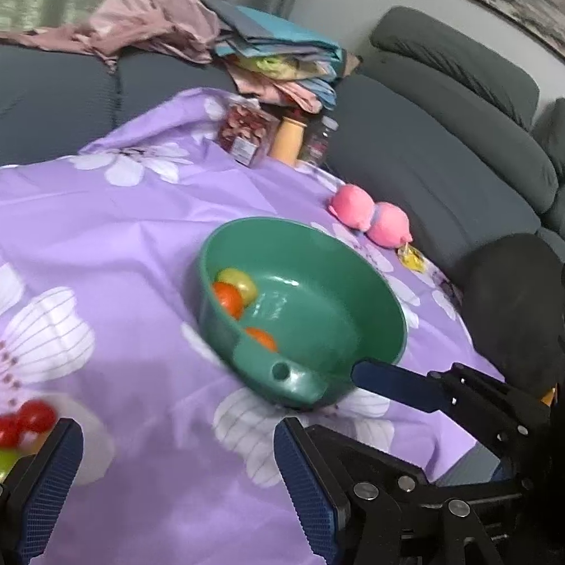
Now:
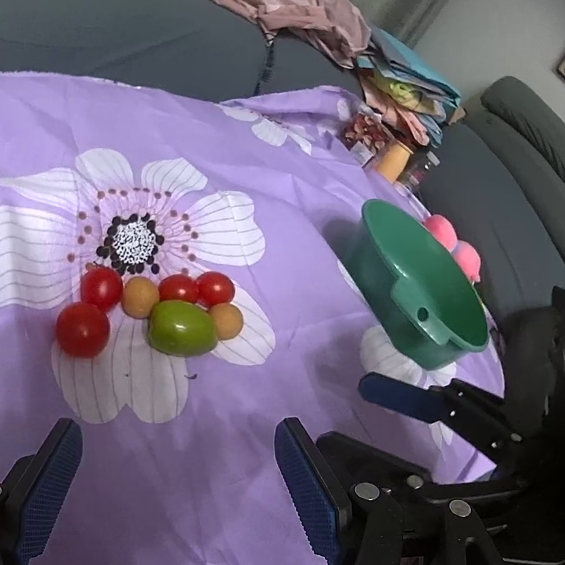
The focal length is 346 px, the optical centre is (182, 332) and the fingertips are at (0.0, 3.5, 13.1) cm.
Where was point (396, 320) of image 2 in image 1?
[256, 382]
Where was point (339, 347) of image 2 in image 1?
[189, 433]
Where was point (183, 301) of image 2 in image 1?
out of view
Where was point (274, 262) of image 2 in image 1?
[107, 355]
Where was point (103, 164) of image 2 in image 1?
out of view
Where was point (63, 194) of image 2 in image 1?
out of view
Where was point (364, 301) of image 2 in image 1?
[219, 367]
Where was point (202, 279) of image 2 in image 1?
[21, 413]
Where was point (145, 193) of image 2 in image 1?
out of view
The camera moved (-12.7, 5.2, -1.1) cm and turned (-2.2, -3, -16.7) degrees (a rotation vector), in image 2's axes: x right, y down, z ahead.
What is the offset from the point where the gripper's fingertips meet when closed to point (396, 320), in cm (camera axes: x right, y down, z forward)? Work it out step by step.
Same point in image 1: (256, 382)
Lens distortion: too large to triangulate
Depth by eye ~ 25.4 cm
Right of the camera ~ 18.2 cm
Down from the camera ~ -1.0 cm
Offset = (right, down, depth) - fingertips = (18.2, -1.0, 25.4) - (0.0, 3.5, 13.1) = (18.2, -4.5, 12.3) cm
Would closing now pinch that exact spot? no
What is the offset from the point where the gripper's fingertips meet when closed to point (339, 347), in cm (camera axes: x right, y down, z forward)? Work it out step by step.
Same point in image 1: (189, 433)
Lens distortion: too large to triangulate
Depth by eye ~ 25.4 cm
Right of the camera ~ 12.5 cm
Down from the camera ~ 1.2 cm
Offset = (right, down, depth) - fingertips = (12.5, 1.2, 25.4) - (0.0, 3.5, 13.1) = (12.5, -2.3, 12.3) cm
Would closing now pinch that exact spot? no
